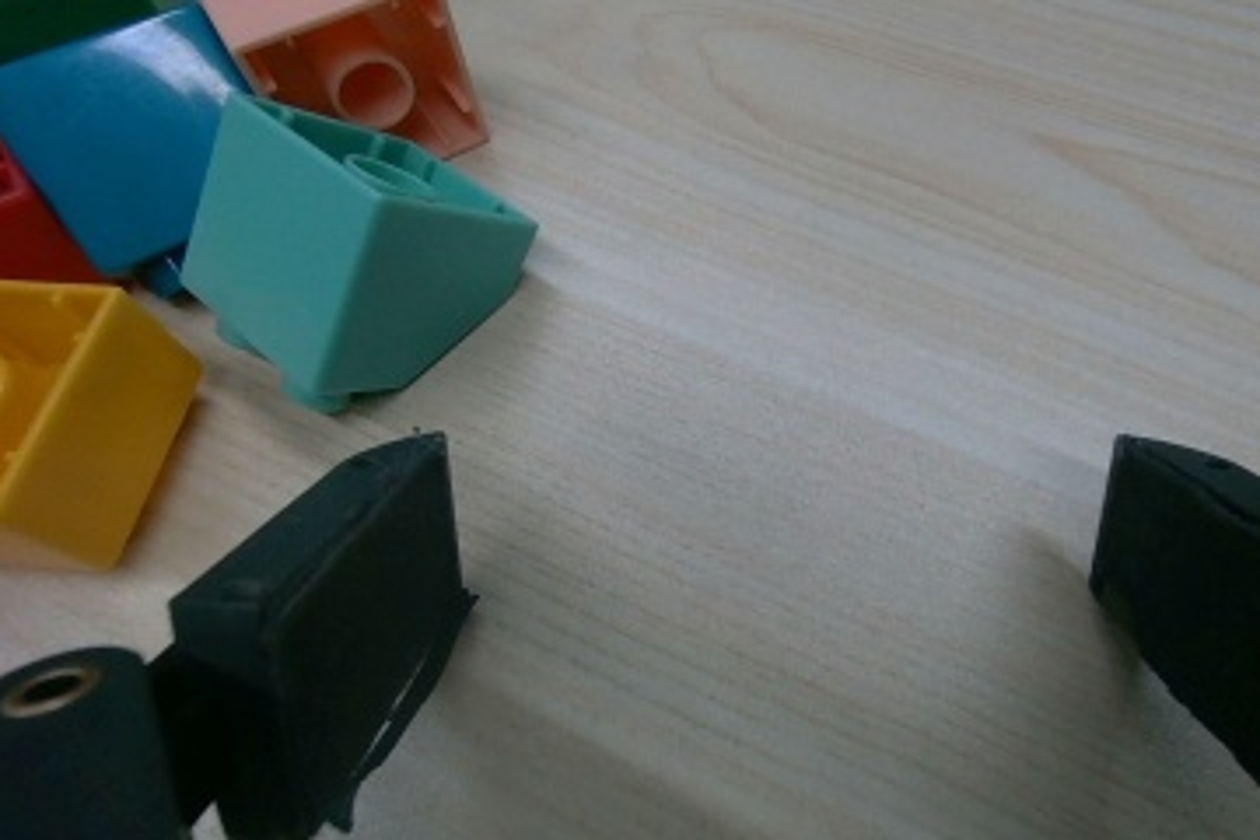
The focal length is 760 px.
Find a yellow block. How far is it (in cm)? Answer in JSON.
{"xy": [85, 376], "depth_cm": 9.1}
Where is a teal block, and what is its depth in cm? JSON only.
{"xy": [358, 253], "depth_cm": 9.4}
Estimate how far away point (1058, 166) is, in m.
0.138
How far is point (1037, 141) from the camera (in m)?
0.141
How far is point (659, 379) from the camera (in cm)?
11.6
